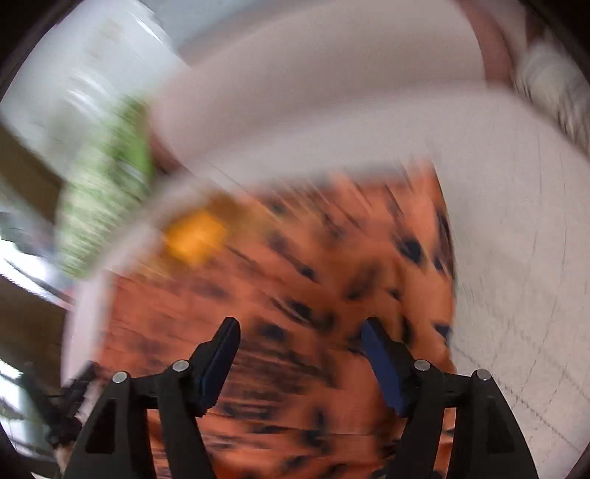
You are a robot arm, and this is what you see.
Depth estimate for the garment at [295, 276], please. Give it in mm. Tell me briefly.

Around 163mm.

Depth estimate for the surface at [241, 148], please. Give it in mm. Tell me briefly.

Around 371mm.

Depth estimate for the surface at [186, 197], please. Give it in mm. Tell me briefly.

Around 376mm.

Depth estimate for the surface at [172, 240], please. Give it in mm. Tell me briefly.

Around 260mm.

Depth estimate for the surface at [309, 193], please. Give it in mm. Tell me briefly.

Around 205mm.

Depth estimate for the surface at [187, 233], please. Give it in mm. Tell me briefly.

Around 255mm.

